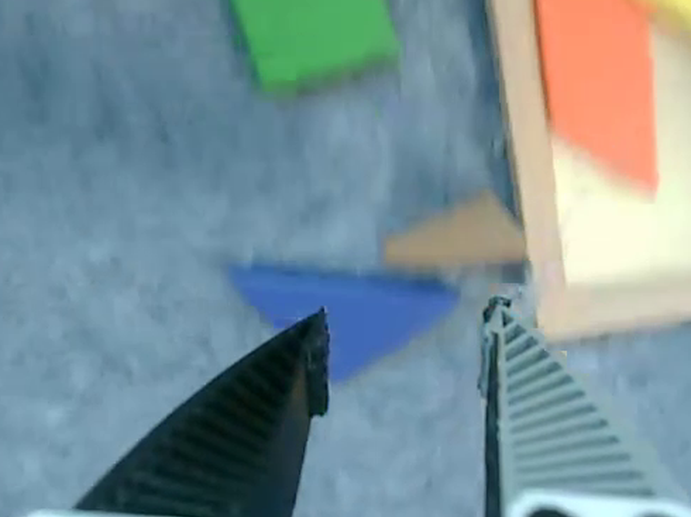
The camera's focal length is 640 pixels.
**Determine whether pixel (669, 97) or pixel (333, 402) is closer to the camera.**
Pixel (669, 97).

**how far is it pixel (258, 369) to pixel (346, 0)
Use centimeters.**
Approx. 9 centimetres.

**Looking at this photo, what's the depth of pixel (258, 369) (centimeters)?**
Approx. 11 centimetres.

**Depth check: which is nearer the camera, pixel (326, 182) or pixel (346, 0)?**
Pixel (346, 0).

**Pixel (690, 57) is less than 11 centimetres from camera, true? Return a boolean.**
False

**Estimate the camera's range to pixel (502, 350). Use centimeters.**
Approx. 11 centimetres.

**how far apart pixel (333, 402) and pixel (502, 350)
Use centimeters.**
Approx. 10 centimetres.

